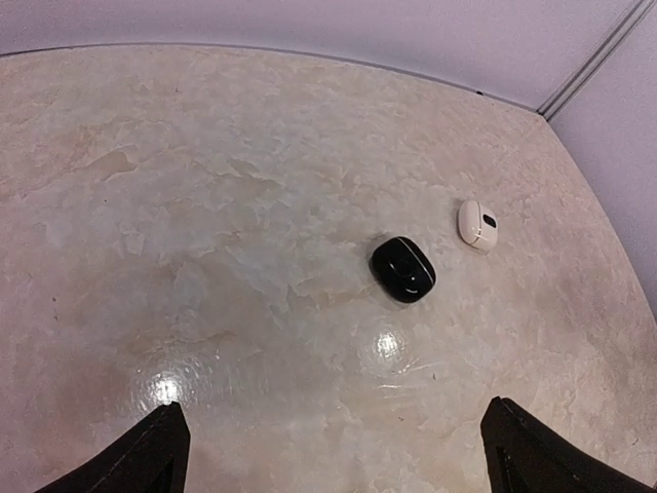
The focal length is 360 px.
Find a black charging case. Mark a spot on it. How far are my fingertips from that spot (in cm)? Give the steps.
Where the fingertips would meet: pixel (333, 426), depth ~ 9.4 cm
Black charging case: pixel (402, 269), depth ~ 27.6 cm
Forward = object depth - fingertip depth = 27.6 - 9.4 = 18.2 cm
Right of the fingertips ~ 5.5 cm
Down from the fingertips ~ -3.4 cm
Distance = sqrt(forward**2 + right**2 + down**2) = sqrt(18.2**2 + 5.5**2 + (-3.4)**2) = 19.3 cm
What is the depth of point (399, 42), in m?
0.49
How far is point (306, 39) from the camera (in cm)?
44.7
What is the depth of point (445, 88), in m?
0.52
